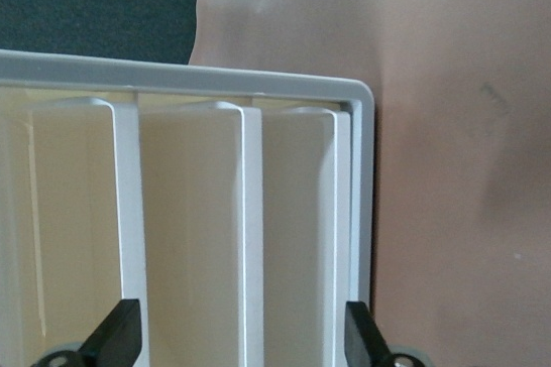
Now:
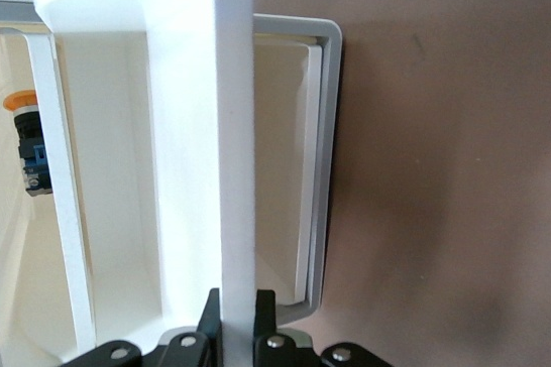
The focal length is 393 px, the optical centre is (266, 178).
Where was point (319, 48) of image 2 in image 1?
[346, 115]
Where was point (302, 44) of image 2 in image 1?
[322, 111]
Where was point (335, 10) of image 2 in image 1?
[359, 73]
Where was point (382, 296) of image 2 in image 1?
out of view
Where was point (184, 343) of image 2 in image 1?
on the gripper
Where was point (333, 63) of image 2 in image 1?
[365, 133]
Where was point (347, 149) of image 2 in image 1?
[393, 245]
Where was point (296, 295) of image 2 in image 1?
out of view
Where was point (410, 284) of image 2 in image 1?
out of view
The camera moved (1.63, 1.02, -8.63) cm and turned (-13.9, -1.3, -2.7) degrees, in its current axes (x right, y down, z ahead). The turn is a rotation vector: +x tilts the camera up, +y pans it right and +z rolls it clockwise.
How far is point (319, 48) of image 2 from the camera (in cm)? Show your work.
In image 1: (346, 115)
Lens distortion: small
Corrected for the turn = (346, 115) rotated by (13.9, 1.3, 2.7) degrees = (367, 15)
Shift in x = 367 − 319 = 48 px
Pixels from centre = 367 − 266 = 101 px
Depth = (focal length × move right − pixels from centre × move ahead) / shift = (393 × 1.63 − 101 × (-8.63)) / 48 = (640.59 − (-871.63)) / 48 = 1512.22 / 48 = 31.5 cm
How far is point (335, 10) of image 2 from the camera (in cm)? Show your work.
In image 1: (359, 73)
Lens distortion: small
Corrected for the turn = (359, 73) rotated by (13.9, 1.3, 2.7) degrees = (386, -34)
Shift in x = 386 − 335 = 51 px
Pixels from centre = 386 − 266 = 120 px
Depth = (focal length × move right − pixels from centre × move ahead) / shift = (393 × 1.63 − 120 × (-8.63)) / 51 = (640.59 − (-1035.6)) / 51 = 1676.19 / 51 = 32.9 cm
